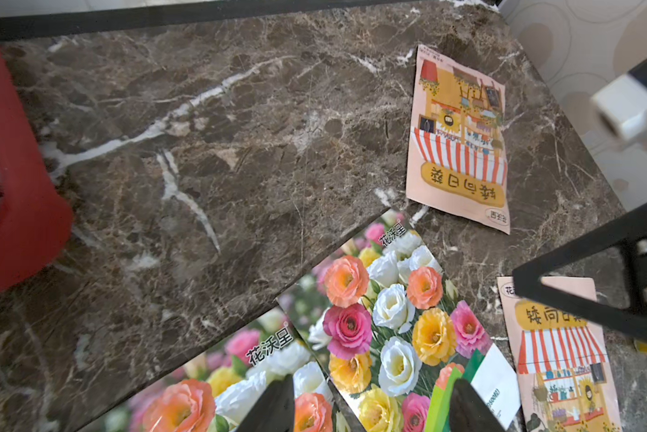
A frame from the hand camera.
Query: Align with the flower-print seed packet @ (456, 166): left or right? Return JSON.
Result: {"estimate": "right"}
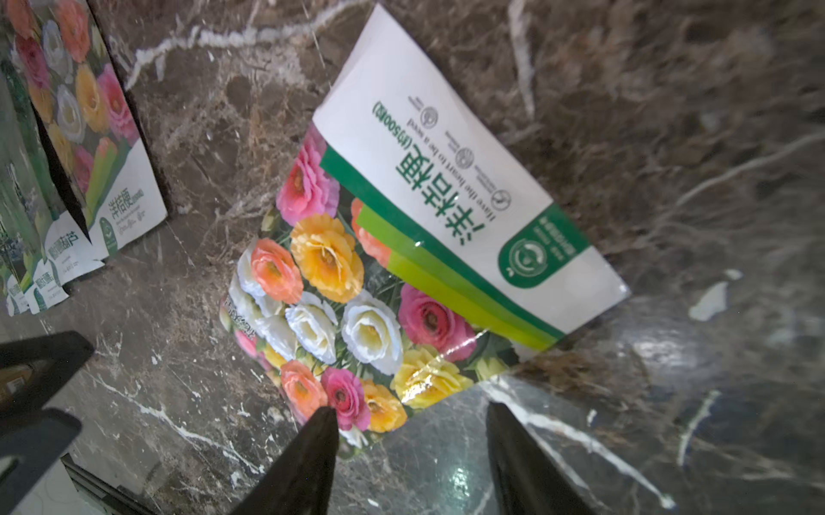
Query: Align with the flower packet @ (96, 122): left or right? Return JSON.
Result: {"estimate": "left"}
